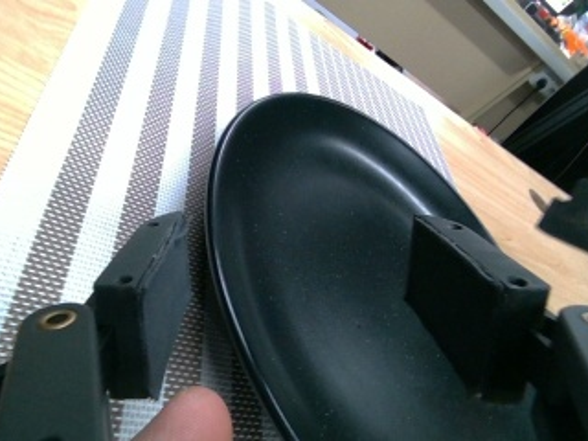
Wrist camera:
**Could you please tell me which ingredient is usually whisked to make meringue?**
Egg whites, usually with sugar.

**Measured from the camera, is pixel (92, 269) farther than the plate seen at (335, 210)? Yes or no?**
no

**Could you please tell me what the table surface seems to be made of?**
The table surface seems to be made of light-coloured wood.

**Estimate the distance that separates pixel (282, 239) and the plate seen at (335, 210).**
around 4.5cm

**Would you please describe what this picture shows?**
A shiny black dish lies on a striped grey and white mat on a light wooden table, with dark gripper jaws on either side and a fingertip at the bottom edge.

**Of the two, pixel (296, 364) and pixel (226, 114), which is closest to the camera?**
pixel (296, 364)

